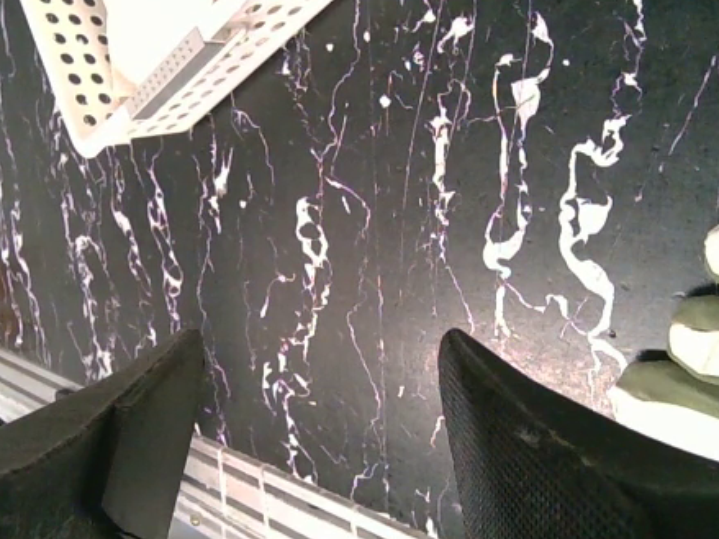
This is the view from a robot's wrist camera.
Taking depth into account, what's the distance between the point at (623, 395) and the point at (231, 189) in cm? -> 27.7
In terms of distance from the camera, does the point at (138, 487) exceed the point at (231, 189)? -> no
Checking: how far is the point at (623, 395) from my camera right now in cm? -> 28.3
